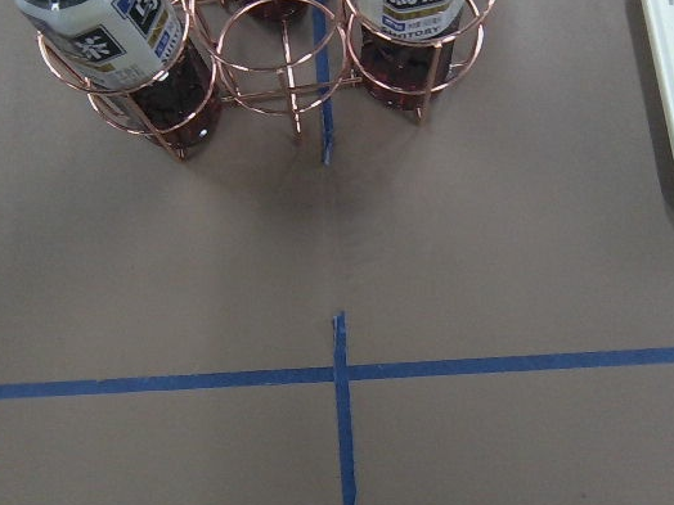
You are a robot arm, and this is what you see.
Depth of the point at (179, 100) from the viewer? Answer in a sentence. Seen from the camera, the point at (179, 100) lies at a depth of 0.366 m.
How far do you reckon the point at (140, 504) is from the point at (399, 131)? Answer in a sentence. Measured point to point, the point at (140, 504) and the point at (399, 131) are 0.307 m apart.
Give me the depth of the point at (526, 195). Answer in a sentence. The point at (526, 195) appears at a camera distance of 0.416 m.
